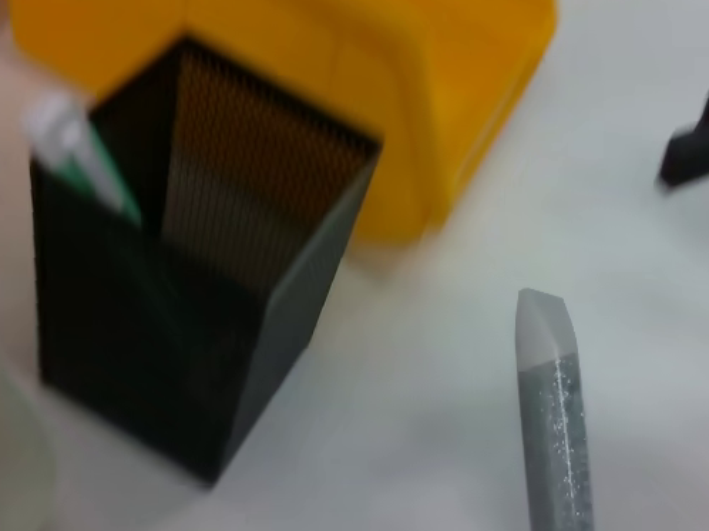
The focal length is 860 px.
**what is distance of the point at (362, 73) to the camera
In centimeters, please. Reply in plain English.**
The point at (362, 73) sits about 30 centimetres away.

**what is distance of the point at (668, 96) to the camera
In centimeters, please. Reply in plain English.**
The point at (668, 96) sits about 50 centimetres away.

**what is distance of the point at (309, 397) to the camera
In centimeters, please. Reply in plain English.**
The point at (309, 397) sits about 33 centimetres away.

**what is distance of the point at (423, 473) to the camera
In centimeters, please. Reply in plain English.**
The point at (423, 473) sits about 32 centimetres away.

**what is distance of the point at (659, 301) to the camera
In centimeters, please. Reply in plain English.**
The point at (659, 301) sits about 40 centimetres away.

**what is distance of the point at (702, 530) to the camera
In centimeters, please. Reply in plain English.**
The point at (702, 530) sits about 33 centimetres away.

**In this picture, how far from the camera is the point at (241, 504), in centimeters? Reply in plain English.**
29 centimetres, roughly.

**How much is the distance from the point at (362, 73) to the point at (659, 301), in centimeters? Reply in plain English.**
I get 19 centimetres.

